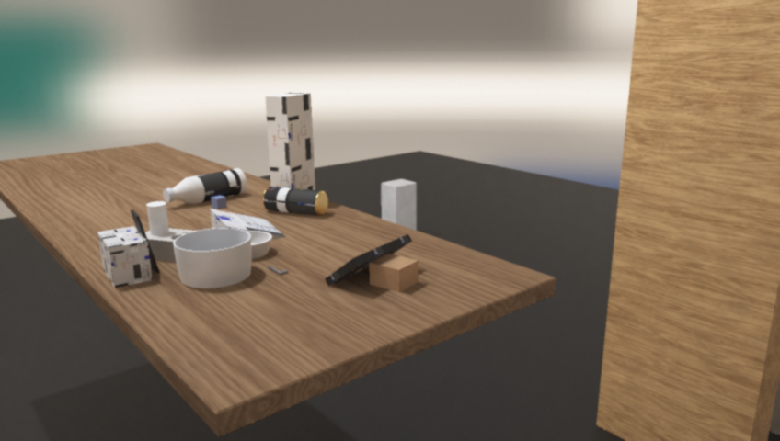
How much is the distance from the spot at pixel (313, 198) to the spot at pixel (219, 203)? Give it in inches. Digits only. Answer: 9.2
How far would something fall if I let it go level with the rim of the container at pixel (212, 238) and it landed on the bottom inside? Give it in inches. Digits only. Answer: 2.1
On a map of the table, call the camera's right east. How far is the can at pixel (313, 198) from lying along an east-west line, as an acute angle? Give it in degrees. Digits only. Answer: 21
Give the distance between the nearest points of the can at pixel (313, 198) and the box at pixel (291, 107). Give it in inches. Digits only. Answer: 0.5
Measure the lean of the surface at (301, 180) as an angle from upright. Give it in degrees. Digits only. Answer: 0
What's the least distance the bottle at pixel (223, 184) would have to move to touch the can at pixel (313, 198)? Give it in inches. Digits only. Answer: 5.3
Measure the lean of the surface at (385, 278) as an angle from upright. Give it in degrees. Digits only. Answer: 0
